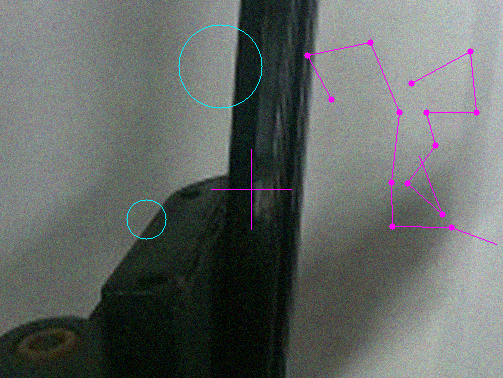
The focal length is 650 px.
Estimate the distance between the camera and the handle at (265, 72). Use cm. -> 7.3 centimeters
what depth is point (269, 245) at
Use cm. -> 7.6 centimeters
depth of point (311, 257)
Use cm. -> 12.9 centimeters
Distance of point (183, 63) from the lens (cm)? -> 12.4 centimeters
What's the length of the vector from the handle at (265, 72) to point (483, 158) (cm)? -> 7.3 centimeters
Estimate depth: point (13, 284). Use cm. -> 12.7 centimeters
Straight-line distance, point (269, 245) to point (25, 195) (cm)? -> 6.6 centimeters
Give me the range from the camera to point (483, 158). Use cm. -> 12.9 centimeters
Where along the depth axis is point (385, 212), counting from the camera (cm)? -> 12.9 centimeters
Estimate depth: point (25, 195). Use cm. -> 12.6 centimeters
